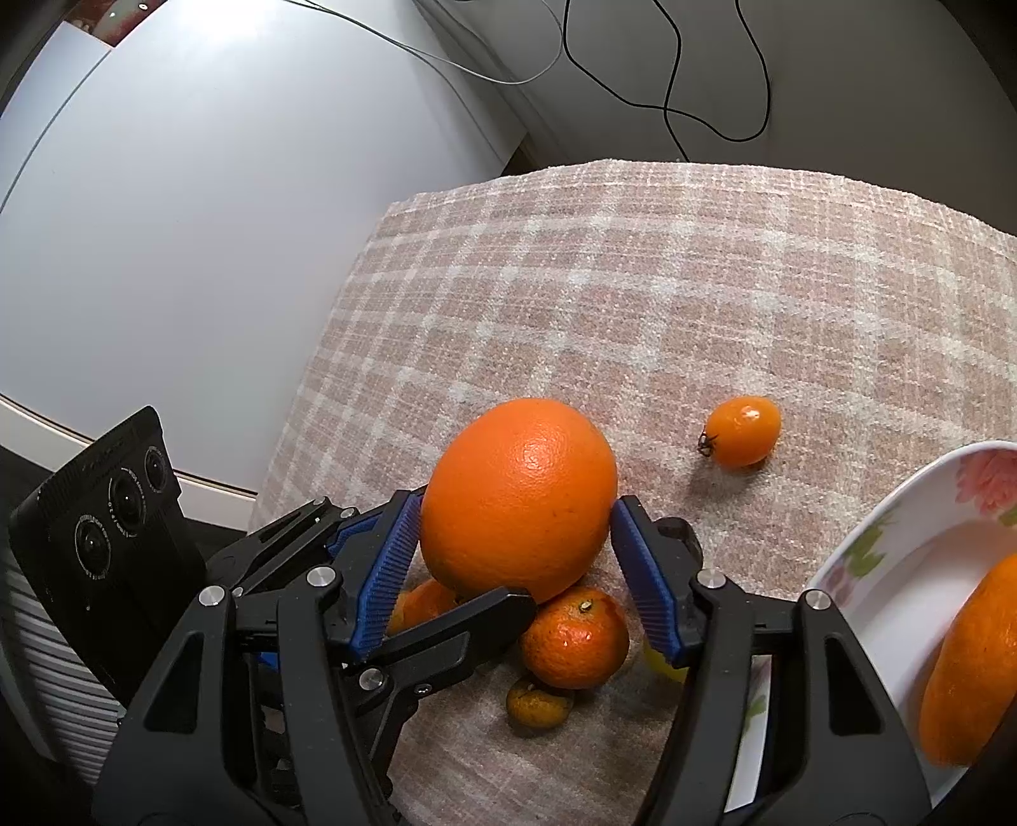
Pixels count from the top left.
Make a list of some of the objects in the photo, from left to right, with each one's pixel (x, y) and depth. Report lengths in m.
1. small brownish yellow fruit: [532, 704]; 0.112 m
2. orange fruit on plate: [578, 639]; 0.108 m
3. yellow fruit: [656, 661]; 0.104 m
4. orange cherry tomato: [741, 432]; 0.116 m

